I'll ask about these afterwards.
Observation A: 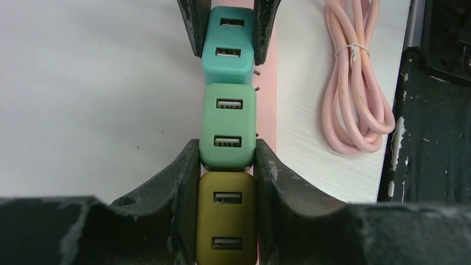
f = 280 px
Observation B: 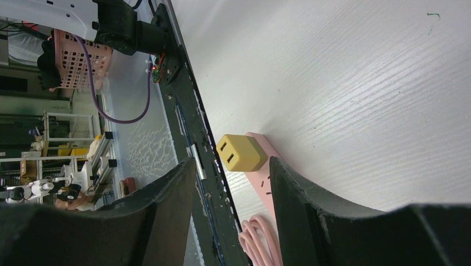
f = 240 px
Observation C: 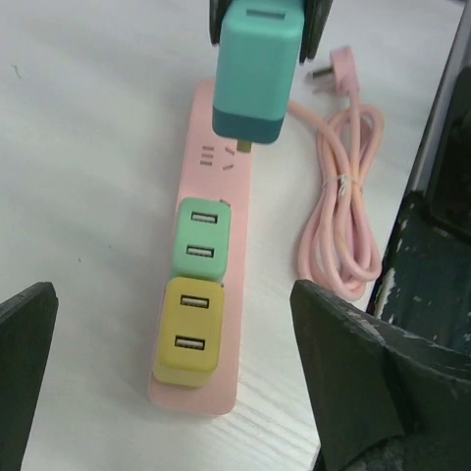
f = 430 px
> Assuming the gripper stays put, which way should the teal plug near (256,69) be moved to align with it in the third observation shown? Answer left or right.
left
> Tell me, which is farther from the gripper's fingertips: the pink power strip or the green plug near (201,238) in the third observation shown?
pink power strip
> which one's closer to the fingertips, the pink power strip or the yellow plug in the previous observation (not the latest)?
yellow plug
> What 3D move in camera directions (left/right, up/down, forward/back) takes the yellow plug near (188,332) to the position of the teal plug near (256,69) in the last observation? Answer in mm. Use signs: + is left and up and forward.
[-22, +94, -35]
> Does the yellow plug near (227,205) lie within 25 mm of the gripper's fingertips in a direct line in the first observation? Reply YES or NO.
NO
